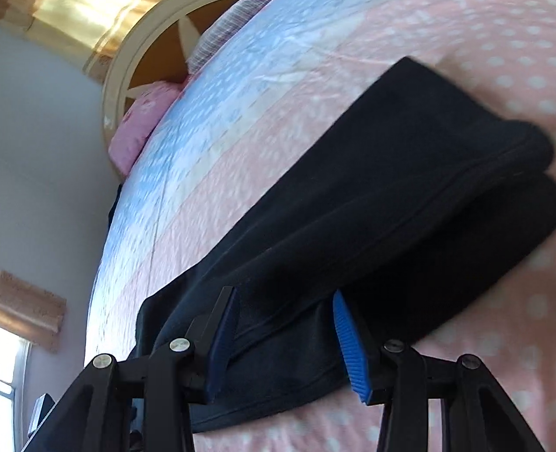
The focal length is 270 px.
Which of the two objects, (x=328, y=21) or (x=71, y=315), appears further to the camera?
(x=71, y=315)

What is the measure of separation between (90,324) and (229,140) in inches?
32.45

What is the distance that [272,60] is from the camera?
407 millimetres

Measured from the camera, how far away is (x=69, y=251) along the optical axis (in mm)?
1624

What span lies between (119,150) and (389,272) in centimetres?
162.5

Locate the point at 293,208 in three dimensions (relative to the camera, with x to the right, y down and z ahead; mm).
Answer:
(10, -11, 168)

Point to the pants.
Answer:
[389, 185]

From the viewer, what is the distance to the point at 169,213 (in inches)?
16.48

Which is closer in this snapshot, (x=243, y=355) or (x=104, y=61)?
(x=243, y=355)

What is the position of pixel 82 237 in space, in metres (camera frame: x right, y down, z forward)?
(-1.624, 0.098, 1.799)

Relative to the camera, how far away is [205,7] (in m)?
1.196

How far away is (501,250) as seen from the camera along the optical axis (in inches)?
3.17

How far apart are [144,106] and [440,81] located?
4.907ft

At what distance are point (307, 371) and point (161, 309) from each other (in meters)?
0.163

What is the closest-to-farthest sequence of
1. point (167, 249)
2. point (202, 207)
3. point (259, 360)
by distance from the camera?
point (259, 360)
point (202, 207)
point (167, 249)

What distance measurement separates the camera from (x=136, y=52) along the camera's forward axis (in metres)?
1.278

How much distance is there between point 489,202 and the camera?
0.281 ft

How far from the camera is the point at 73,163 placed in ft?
5.530
